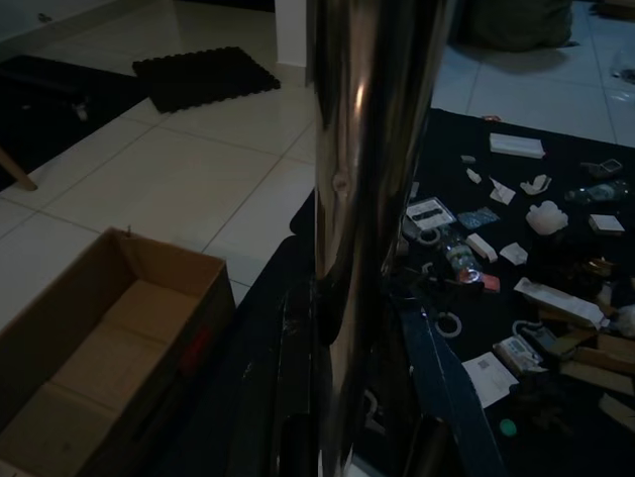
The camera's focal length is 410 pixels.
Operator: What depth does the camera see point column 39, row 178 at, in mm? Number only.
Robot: 1258
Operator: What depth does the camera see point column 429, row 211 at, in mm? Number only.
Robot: 1170
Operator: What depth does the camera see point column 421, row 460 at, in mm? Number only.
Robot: 68
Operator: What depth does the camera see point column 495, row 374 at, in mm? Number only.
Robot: 847
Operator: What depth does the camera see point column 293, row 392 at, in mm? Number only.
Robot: 68
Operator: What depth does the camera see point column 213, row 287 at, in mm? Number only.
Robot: 781
